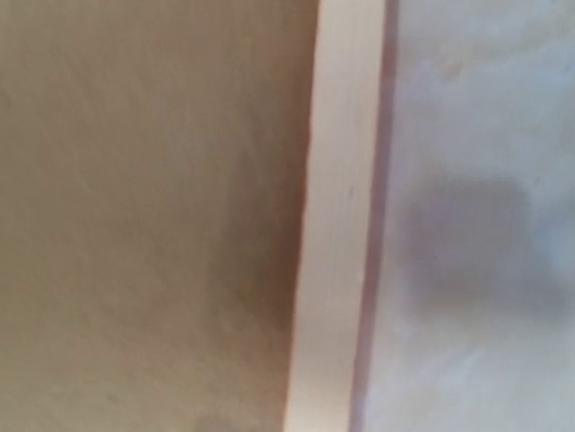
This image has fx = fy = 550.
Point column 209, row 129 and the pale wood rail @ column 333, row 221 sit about 38mm from each other.
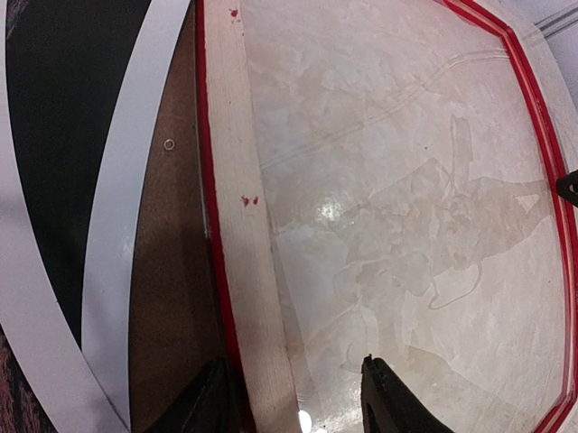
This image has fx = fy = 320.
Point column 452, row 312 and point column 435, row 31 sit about 200mm from each other.
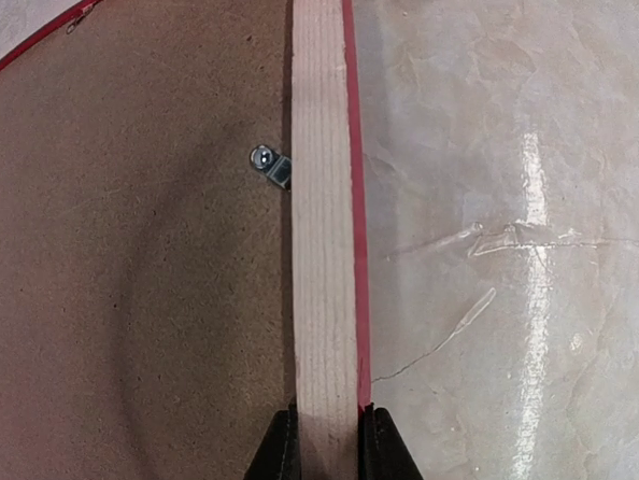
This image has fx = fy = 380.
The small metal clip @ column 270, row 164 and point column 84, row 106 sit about 136mm from each other.
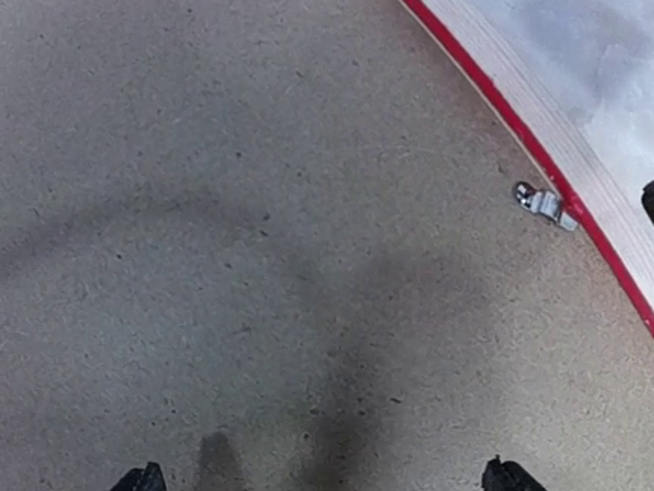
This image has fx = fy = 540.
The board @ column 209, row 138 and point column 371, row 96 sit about 49mm from each other.
